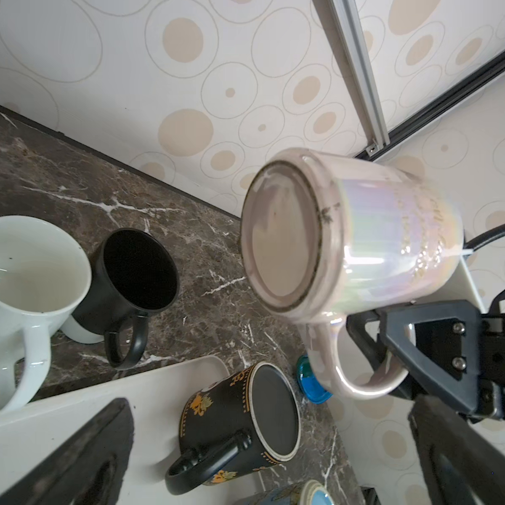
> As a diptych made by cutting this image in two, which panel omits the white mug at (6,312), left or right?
right
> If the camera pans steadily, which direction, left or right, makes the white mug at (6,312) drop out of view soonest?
right
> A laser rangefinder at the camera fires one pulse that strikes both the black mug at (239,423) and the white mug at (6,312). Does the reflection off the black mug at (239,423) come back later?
yes
